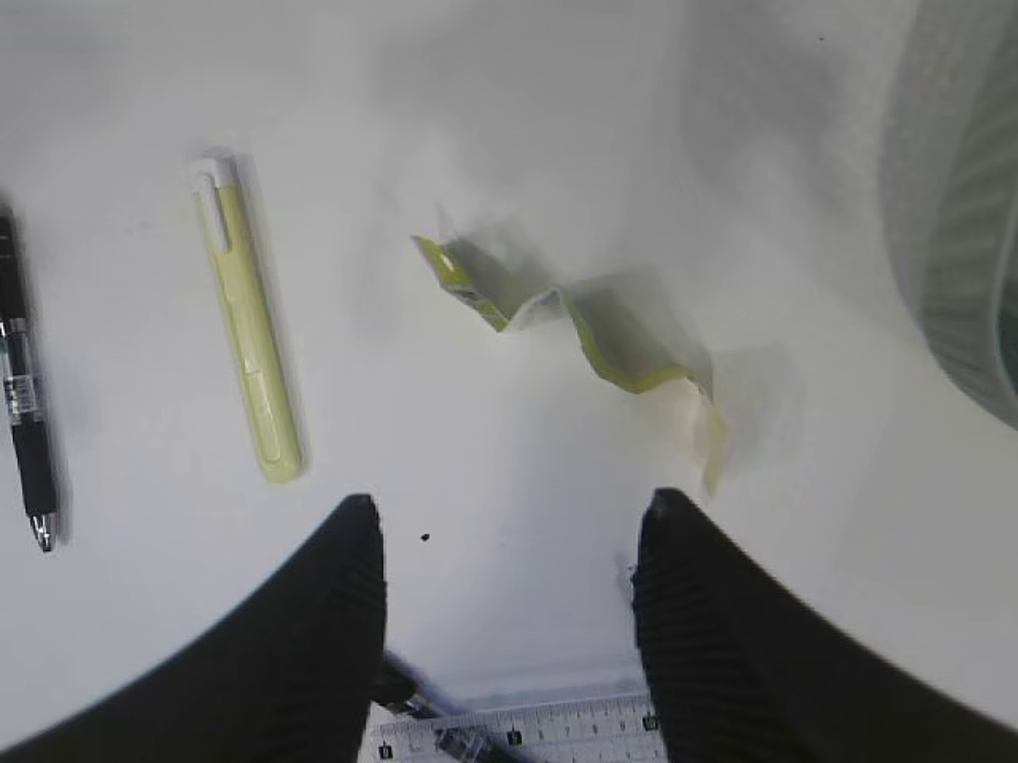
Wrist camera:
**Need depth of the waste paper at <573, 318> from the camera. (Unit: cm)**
The camera is 28.1 cm from the waste paper at <573, 318>.

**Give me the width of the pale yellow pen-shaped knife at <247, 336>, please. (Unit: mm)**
Best guess: 18 mm.

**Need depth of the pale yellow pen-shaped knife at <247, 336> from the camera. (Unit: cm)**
I'd estimate 30.8 cm.

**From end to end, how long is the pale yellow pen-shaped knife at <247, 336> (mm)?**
My estimate is 131 mm.

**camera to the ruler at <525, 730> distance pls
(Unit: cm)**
The depth is 28.8 cm.

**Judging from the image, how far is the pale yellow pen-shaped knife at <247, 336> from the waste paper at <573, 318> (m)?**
It's about 0.130 m.

